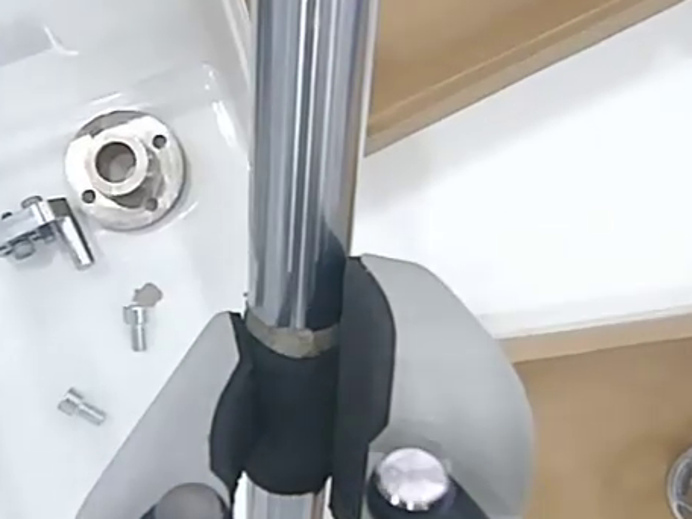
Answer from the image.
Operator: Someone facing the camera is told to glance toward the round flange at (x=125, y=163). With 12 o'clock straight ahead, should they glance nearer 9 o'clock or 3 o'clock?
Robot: 3 o'clock
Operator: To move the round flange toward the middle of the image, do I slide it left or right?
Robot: right
